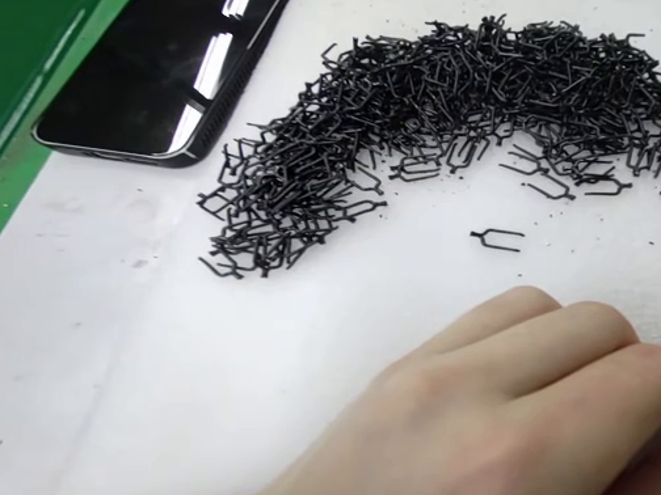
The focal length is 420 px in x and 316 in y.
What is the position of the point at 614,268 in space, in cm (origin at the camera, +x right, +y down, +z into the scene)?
(9.4, 0.9, 12.1)

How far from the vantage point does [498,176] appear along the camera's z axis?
15.2 cm

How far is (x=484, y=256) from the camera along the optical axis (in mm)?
141

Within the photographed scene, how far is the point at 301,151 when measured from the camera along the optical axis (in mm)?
177

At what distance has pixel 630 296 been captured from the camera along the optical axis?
0.376 ft

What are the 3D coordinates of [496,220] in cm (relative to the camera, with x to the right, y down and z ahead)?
(5.8, -1.4, 14.5)

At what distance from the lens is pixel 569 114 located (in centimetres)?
14.8

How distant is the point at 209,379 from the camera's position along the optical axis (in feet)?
0.521

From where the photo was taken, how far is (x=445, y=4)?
8.06 inches

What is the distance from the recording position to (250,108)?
20.9 centimetres

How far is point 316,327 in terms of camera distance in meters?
0.153

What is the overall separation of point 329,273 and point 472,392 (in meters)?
0.092

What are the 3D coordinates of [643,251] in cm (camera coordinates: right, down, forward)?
(10.4, 0.1, 11.9)
